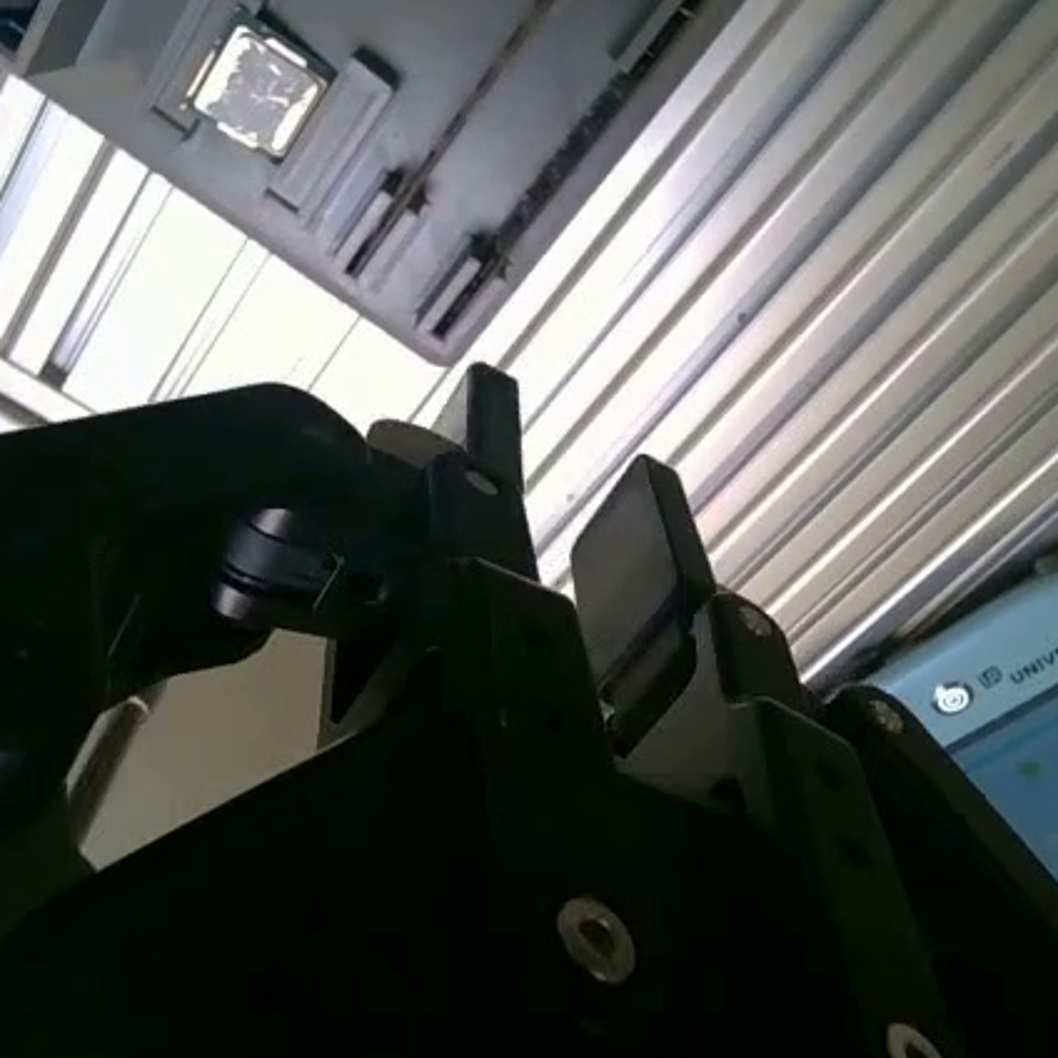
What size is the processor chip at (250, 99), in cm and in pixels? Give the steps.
Physical span ≈ 3.5 cm
Edge pixels: (227, 136), (285, 46)
Apparent span = √((285 − 227)² + (136 − 46)²) = 107 px
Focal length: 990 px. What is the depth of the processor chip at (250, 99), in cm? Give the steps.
Distance from the camera = focal length × physical span ÷ apparent span = 990 × 3.5 ÷ 107 = 32.4 cm
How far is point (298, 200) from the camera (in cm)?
33.4
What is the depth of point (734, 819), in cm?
8.4
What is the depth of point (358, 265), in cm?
33.0
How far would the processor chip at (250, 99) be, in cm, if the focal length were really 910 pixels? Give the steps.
Distance from the camera = focal length × physical span ÷ apparent span = 910 × 3.5 ÷ 107 = 29.8 cm
